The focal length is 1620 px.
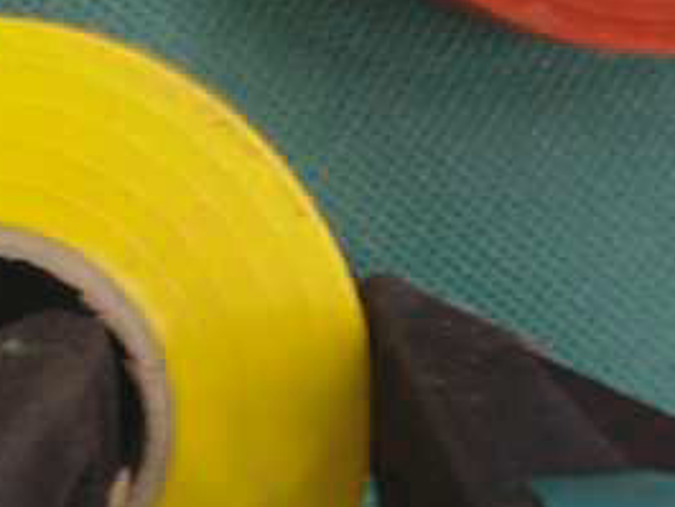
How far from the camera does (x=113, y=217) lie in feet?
0.455

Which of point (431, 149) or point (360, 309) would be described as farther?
point (431, 149)

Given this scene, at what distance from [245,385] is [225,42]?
1.57 inches

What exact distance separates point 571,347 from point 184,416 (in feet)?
0.161

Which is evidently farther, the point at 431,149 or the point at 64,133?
the point at 431,149

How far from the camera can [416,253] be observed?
6.71 inches

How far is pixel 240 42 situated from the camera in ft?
0.543

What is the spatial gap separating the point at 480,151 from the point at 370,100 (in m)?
0.013

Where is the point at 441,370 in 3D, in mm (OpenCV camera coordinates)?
(9, 10, 134)

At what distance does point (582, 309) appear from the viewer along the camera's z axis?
173 millimetres

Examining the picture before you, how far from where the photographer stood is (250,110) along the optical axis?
167 mm

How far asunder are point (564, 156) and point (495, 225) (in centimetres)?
1.0

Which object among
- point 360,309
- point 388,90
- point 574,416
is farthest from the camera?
point 388,90

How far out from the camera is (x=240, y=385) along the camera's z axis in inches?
5.65

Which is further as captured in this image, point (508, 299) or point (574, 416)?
point (508, 299)

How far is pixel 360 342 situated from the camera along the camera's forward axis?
0.478 feet

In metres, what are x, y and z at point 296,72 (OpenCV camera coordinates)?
(-0.004, -0.019, 0.167)

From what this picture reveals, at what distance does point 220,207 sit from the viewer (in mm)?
140

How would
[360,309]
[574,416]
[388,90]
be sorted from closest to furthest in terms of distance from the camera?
[574,416] < [360,309] < [388,90]

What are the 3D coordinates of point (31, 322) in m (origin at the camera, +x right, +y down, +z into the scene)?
(-0.028, 0.006, 0.148)

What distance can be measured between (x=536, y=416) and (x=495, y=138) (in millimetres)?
54

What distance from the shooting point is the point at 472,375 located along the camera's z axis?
0.132 metres

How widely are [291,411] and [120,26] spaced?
4.5 cm
